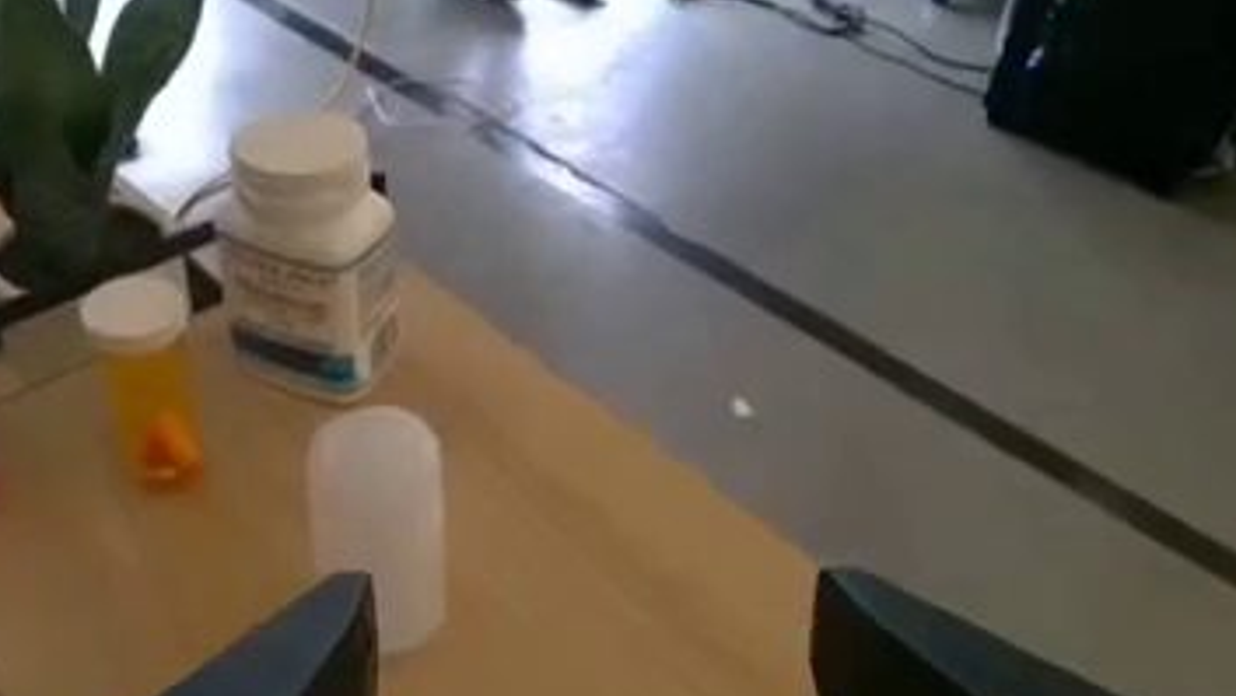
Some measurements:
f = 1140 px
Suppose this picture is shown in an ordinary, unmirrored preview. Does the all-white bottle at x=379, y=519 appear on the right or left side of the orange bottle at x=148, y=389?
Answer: right
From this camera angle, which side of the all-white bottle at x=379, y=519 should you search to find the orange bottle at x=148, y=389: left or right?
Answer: left
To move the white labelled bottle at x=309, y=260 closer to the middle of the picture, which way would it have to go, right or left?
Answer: right
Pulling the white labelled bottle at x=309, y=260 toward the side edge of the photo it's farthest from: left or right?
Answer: right
